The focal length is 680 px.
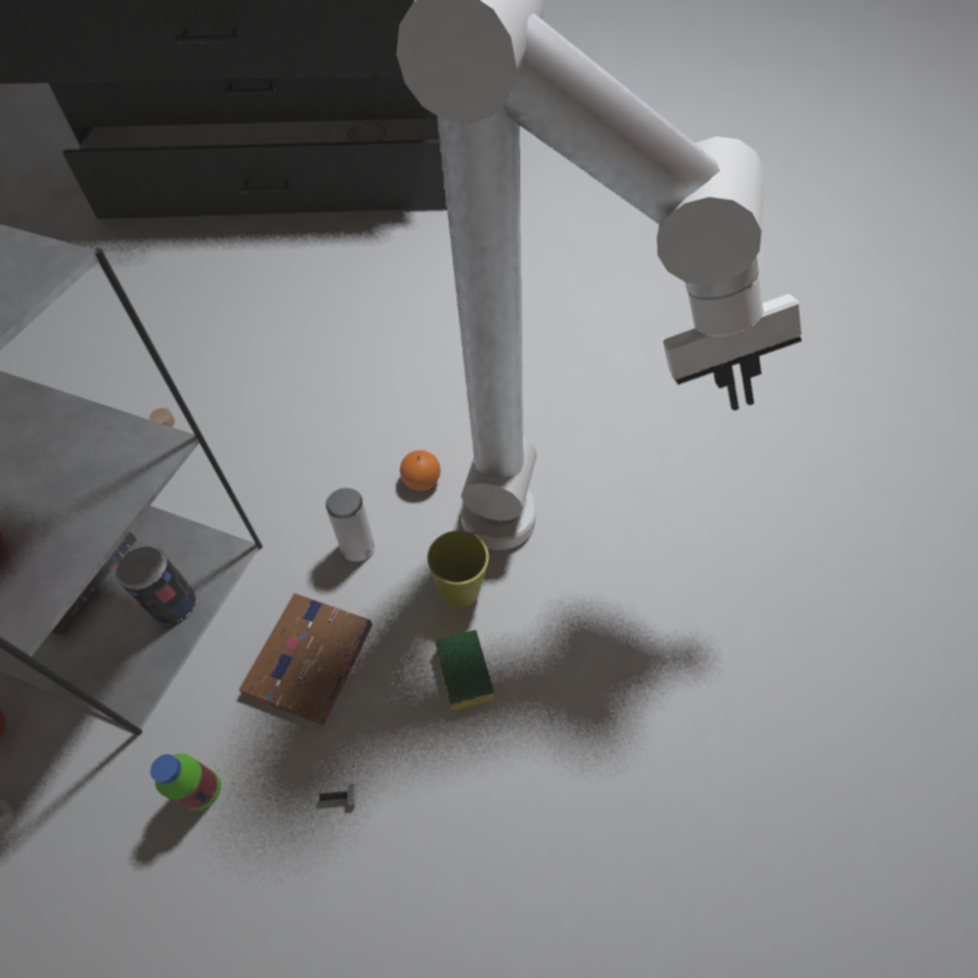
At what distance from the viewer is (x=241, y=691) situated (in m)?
0.935

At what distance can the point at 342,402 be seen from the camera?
1.250 m

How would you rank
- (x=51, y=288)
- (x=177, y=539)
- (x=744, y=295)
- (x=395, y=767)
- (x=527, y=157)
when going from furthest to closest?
(x=527, y=157) > (x=177, y=539) > (x=395, y=767) > (x=744, y=295) > (x=51, y=288)

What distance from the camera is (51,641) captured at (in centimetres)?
98.1

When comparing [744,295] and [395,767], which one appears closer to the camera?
[744,295]

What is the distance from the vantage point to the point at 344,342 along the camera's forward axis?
1337 millimetres

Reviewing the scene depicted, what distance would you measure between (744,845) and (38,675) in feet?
3.169

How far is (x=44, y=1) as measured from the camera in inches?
44.55

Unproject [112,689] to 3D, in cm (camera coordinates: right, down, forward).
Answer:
(-51.8, 27.5, 94.3)

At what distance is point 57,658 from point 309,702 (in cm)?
37.4

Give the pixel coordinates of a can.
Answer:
[155,584]

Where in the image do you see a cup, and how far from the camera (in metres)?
(458, 565), 1.038 metres

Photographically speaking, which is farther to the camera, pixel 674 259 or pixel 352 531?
pixel 352 531

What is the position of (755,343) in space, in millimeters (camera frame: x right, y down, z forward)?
(281, -153, 721)

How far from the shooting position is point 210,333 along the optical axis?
1350 millimetres

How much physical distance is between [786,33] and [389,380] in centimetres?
182.4

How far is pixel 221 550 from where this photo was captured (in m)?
1.066

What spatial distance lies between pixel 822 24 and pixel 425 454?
2.078 metres

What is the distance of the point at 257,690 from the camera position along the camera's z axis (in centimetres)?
93.0
